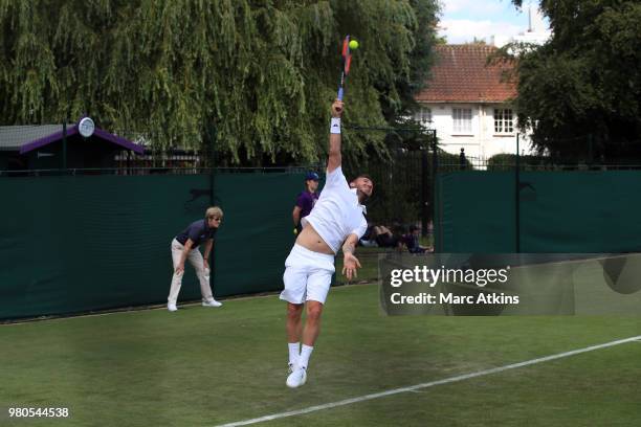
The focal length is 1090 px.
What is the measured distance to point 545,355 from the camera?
11922 millimetres

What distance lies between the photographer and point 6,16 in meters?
23.7

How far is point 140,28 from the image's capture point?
23625mm

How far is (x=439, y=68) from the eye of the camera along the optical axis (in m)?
71.3

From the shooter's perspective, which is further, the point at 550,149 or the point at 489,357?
the point at 550,149

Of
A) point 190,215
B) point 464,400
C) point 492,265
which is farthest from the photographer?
point 492,265

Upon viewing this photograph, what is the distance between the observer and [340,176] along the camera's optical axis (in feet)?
33.1

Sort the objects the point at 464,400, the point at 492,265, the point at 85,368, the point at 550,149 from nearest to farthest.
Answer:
the point at 464,400 → the point at 85,368 → the point at 492,265 → the point at 550,149

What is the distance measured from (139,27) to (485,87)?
50.2 meters

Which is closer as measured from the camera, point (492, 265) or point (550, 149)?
point (492, 265)

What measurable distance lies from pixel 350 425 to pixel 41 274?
26.6 ft

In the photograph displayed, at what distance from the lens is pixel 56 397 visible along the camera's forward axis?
9570 mm

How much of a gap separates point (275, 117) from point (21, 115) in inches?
224

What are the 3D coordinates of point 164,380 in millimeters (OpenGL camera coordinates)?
(-1477, -1586, -10398)

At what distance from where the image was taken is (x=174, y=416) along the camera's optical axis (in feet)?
28.6

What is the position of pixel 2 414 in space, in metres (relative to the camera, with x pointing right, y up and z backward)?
(-2.53, -1.60, -8.71)

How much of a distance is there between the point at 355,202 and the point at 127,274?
7019 mm

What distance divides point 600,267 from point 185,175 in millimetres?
9698

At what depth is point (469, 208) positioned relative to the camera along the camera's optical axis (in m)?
22.8

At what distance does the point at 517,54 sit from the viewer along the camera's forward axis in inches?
1630

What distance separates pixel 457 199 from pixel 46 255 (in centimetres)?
981

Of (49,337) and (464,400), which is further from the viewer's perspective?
(49,337)

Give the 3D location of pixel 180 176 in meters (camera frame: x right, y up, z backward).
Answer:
(-2.20, 0.59, -17.27)
